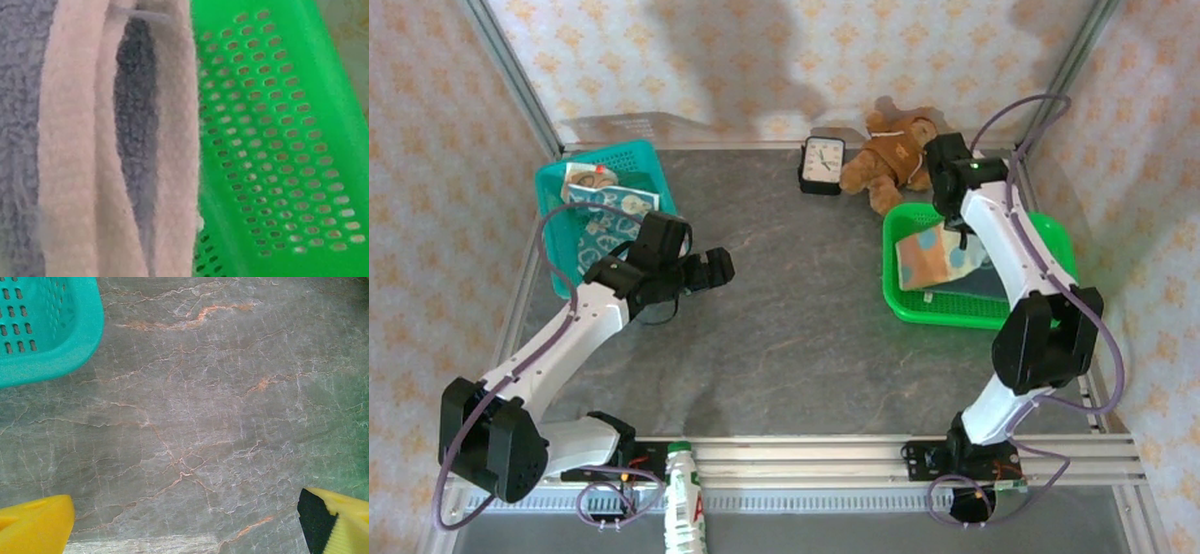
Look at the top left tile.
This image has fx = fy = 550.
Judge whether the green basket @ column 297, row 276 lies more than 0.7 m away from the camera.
no
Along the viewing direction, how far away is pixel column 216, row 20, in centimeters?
29.2 cm
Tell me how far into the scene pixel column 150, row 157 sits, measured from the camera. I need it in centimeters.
7.9 cm
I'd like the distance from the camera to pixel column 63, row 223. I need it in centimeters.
6.2 cm
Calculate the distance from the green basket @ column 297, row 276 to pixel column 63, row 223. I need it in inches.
10.8 in
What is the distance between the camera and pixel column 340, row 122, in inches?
10.7 in
